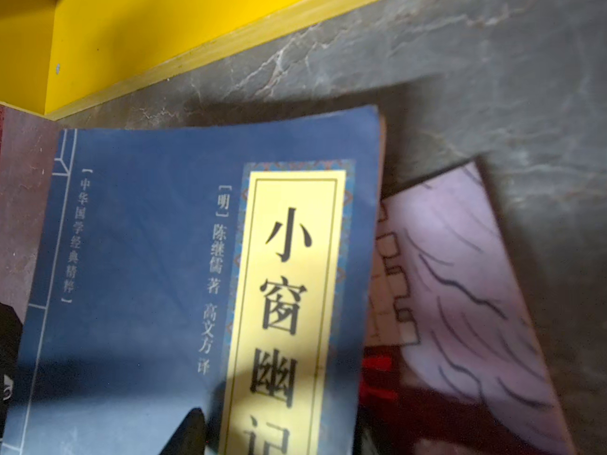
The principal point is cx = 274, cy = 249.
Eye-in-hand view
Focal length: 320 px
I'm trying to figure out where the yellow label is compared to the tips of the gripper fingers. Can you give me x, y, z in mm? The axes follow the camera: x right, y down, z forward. (7, -63, -3)
